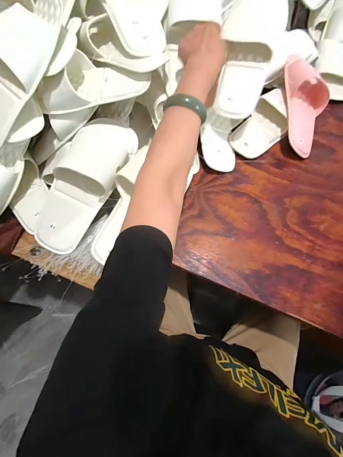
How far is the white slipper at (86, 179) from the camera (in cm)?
46.2
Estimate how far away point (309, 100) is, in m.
0.49
